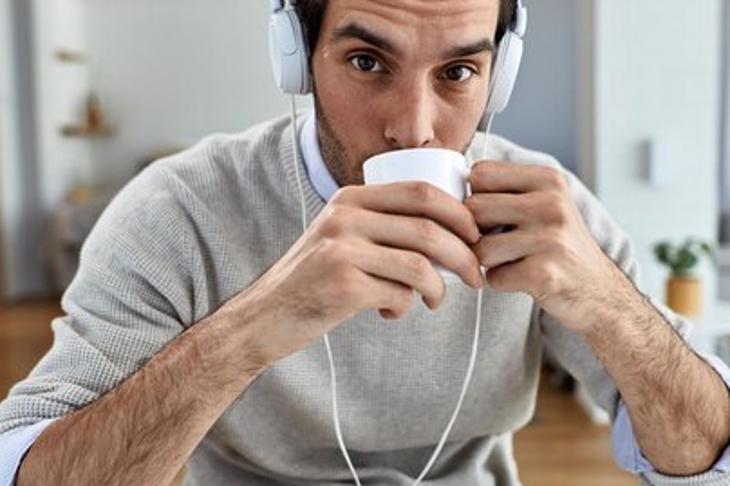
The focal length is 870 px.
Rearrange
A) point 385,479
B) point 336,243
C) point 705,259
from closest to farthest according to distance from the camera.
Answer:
point 336,243 → point 385,479 → point 705,259

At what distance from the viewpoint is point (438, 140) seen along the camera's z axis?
36.8 inches

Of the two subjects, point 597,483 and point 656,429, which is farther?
point 597,483

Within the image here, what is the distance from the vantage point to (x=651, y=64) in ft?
10.5

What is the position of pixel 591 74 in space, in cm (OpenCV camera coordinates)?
(85, -63, 324)

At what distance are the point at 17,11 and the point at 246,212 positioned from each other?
19.9ft

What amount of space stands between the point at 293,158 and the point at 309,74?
117 mm

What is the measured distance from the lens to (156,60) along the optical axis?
7.51 metres

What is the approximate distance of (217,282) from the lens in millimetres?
1025

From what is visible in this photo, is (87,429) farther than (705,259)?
No

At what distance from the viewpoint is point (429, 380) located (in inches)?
41.7

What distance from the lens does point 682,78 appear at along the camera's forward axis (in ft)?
10.5

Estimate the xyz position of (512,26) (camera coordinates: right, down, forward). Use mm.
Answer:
(173, -255, 1015)

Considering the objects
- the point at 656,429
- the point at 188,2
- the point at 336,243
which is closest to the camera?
the point at 336,243

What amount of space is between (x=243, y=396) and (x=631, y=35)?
2587 millimetres

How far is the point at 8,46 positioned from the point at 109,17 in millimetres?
1352

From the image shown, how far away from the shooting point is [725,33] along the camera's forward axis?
5.45 meters

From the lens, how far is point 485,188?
0.73 metres

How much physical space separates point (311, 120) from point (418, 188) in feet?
1.43

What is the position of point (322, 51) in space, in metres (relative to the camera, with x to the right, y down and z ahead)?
(-0.05, -0.22, 0.98)

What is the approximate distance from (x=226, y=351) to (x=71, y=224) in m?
5.15

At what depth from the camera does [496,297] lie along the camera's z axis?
1.08 meters

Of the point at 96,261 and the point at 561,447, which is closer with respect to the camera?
the point at 96,261
